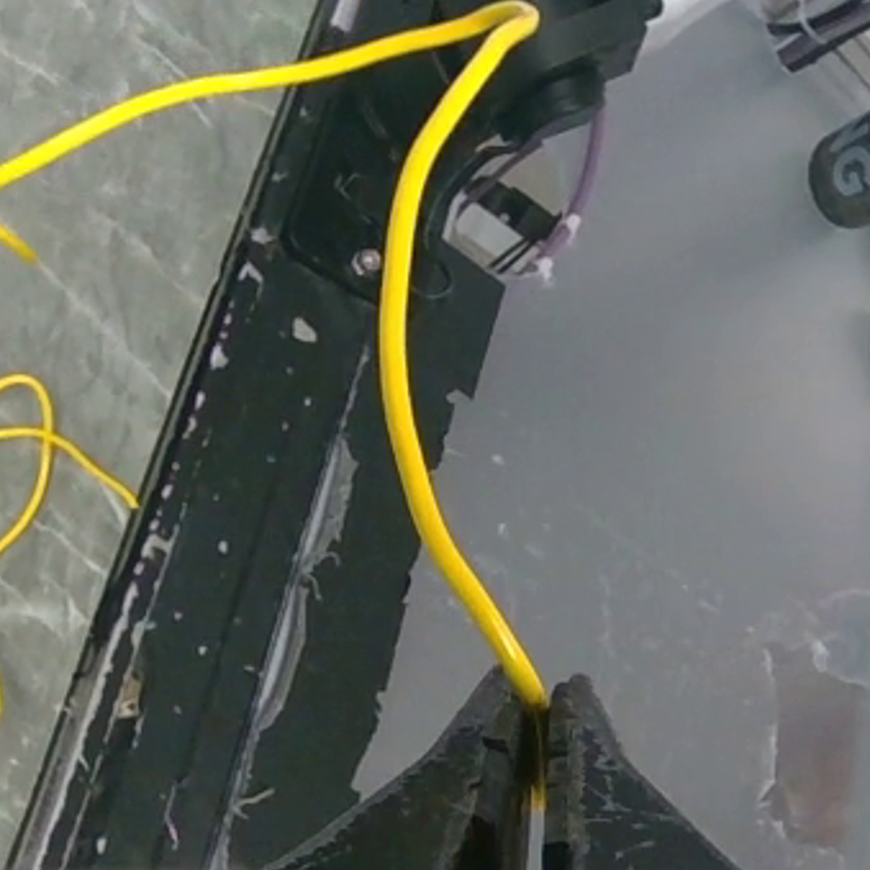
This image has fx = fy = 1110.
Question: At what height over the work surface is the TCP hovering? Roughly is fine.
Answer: 0.30 m

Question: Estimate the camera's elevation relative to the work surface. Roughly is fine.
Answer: 0.41 m

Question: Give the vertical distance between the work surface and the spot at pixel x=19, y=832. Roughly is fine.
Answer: 0.00 m

